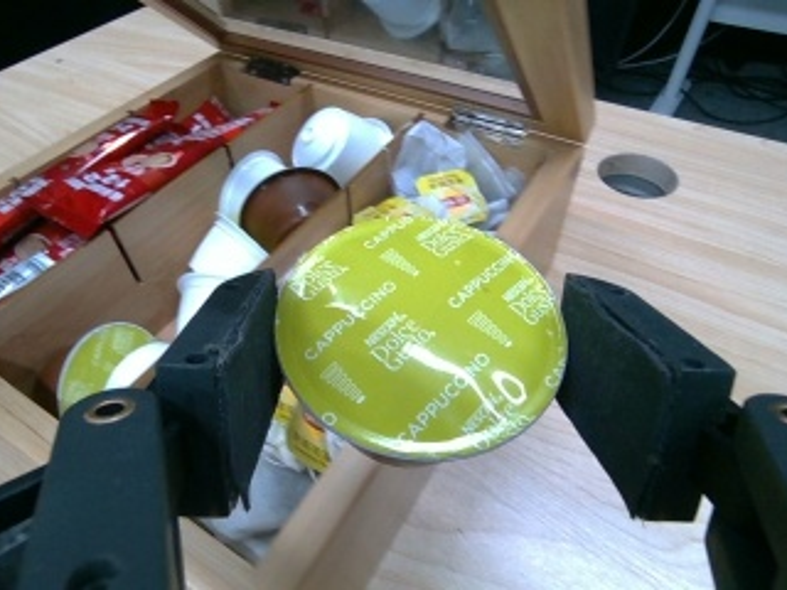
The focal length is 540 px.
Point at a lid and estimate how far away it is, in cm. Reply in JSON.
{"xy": [421, 342], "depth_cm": 8.5}
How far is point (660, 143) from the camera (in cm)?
36.9
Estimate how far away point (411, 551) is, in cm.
19.9
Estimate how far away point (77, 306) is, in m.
0.215
